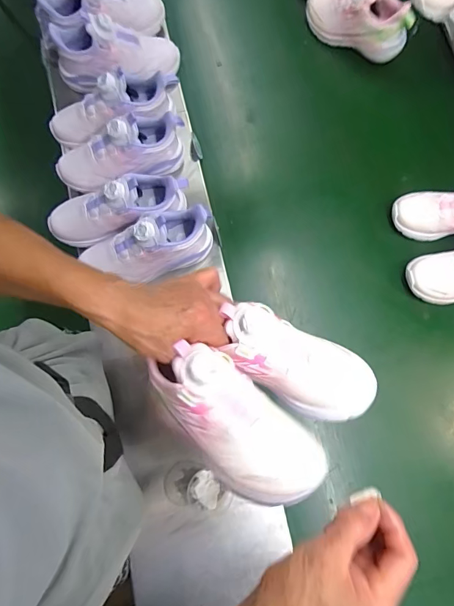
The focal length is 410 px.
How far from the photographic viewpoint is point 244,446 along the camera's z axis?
0.37 m

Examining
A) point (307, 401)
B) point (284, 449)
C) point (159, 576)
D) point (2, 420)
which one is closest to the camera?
point (2, 420)

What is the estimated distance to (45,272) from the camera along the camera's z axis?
0.36 meters

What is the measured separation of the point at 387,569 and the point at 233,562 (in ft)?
1.24

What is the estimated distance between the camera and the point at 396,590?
28.8 cm

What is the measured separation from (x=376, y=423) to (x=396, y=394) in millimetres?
65

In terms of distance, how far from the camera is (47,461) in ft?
1.08

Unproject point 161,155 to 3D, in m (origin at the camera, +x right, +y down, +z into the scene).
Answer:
(-0.108, -0.249, 0.692)

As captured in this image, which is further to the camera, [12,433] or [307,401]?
[307,401]

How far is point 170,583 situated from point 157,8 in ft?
3.30

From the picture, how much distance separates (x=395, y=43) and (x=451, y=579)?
957 mm

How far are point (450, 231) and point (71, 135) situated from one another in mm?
706

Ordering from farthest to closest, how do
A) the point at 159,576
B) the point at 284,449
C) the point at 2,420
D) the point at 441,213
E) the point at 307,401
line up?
the point at 441,213, the point at 159,576, the point at 307,401, the point at 284,449, the point at 2,420

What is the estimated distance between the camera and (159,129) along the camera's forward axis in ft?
2.30

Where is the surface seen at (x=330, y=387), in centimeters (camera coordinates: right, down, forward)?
(10.8, 8.7, 41.4)

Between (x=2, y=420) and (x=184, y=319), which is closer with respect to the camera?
(x=2, y=420)

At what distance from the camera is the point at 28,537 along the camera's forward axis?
0.995 ft

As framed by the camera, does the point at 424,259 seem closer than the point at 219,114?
Yes

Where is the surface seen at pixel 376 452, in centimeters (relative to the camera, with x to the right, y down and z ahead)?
(26.8, 26.6, 71.2)

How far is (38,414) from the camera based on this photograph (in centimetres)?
33.1

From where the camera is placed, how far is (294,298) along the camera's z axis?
2.579 feet

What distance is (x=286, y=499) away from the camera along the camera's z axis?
0.35 meters

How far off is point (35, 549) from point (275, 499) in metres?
0.19
